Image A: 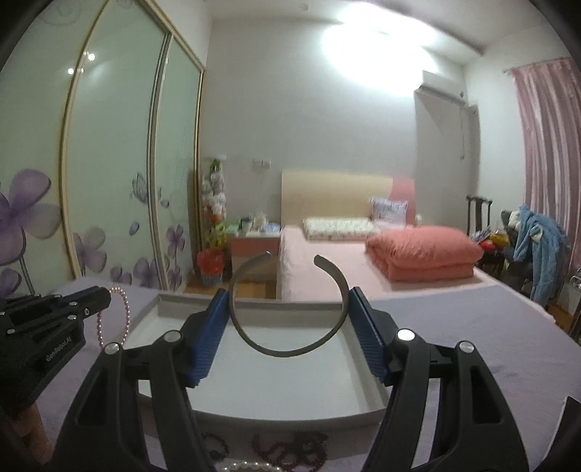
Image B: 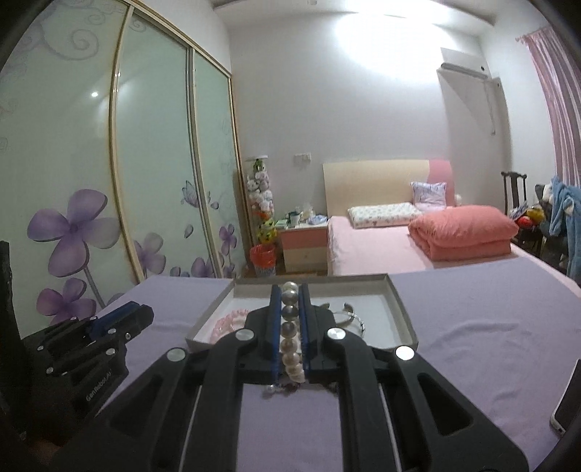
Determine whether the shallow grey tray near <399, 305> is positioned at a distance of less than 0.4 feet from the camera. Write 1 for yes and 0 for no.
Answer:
0
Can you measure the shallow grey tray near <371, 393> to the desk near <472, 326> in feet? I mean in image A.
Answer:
0.8 feet.
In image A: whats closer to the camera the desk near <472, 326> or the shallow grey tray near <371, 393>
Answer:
The shallow grey tray.
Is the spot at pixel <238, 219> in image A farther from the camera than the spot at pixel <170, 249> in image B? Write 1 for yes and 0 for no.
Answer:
1
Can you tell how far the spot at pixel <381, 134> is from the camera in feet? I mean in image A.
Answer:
6.9 feet.
